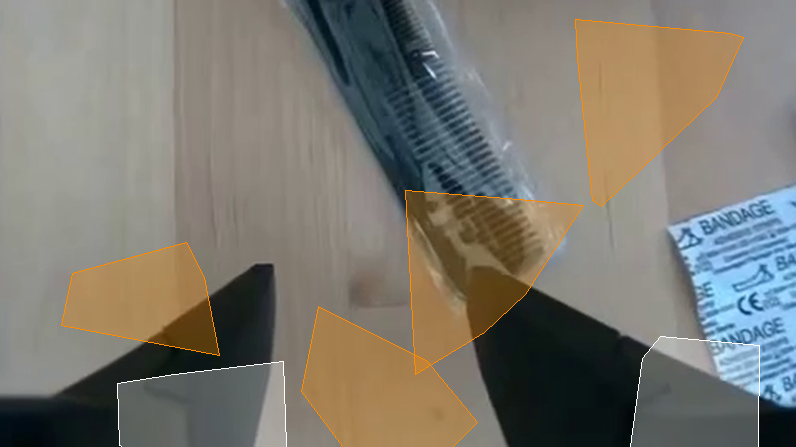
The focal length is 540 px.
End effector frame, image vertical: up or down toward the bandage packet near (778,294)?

Down

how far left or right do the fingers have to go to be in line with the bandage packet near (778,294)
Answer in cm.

12.0 centimetres right

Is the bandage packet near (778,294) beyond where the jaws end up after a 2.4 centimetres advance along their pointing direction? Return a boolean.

True

